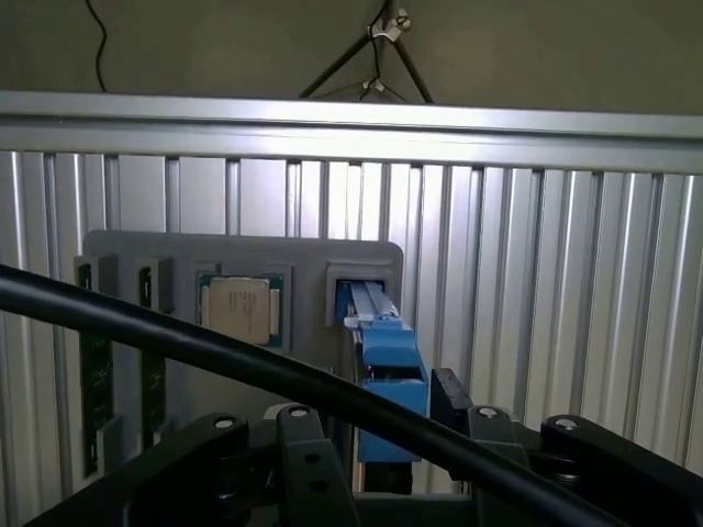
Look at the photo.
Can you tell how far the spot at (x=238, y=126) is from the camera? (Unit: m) Somewhere near 0.278 m.
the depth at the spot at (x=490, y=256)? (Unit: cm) Looks like 28.9 cm.
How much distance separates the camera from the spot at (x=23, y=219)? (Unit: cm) Around 28.0 cm.
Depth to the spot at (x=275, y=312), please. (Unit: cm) Looks like 26.7 cm.
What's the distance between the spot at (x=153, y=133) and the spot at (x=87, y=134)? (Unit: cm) roughly 4.2 cm
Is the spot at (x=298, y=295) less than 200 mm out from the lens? Nope.
